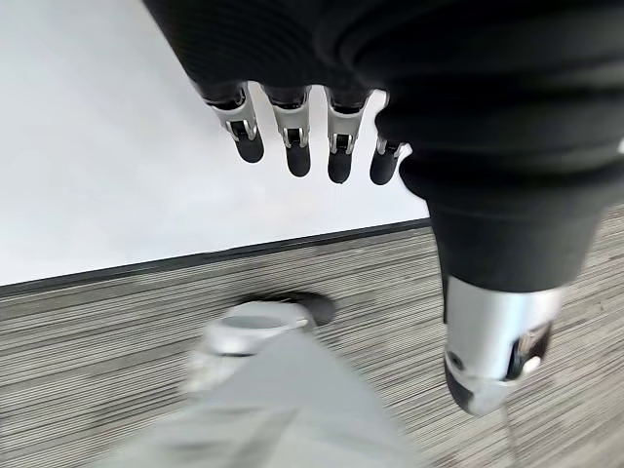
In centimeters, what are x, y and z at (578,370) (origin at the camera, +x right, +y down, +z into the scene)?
(74.6, 34.6, 87.8)

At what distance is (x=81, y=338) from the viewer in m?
0.480

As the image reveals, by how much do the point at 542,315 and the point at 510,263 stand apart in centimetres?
1.5

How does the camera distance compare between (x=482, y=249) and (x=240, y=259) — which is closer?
(x=482, y=249)

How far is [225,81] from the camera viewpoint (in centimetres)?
8.3

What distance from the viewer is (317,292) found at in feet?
2.018

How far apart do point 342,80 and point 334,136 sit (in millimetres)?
90

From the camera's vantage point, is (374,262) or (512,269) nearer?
(512,269)

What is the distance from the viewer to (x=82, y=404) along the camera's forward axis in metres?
0.477

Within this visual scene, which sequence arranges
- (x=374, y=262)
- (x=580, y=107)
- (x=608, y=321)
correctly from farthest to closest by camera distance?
(x=608, y=321), (x=374, y=262), (x=580, y=107)

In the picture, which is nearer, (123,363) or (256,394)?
(256,394)

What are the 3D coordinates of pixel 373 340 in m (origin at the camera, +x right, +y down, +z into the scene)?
(0.116, 0.190, 0.644)

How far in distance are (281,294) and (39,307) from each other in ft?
1.234

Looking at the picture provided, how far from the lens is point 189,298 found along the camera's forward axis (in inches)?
21.03

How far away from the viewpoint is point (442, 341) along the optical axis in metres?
0.713

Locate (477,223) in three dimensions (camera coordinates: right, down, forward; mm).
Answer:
(32, -5, 62)

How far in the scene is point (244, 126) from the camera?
14.1cm

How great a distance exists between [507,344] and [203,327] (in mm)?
540

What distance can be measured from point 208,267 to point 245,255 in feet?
0.226

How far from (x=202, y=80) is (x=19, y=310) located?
58.2cm

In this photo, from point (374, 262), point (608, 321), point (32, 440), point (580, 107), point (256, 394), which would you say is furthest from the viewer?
point (608, 321)

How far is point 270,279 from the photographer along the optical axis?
58.5 centimetres

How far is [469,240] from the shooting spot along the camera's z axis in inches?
2.57
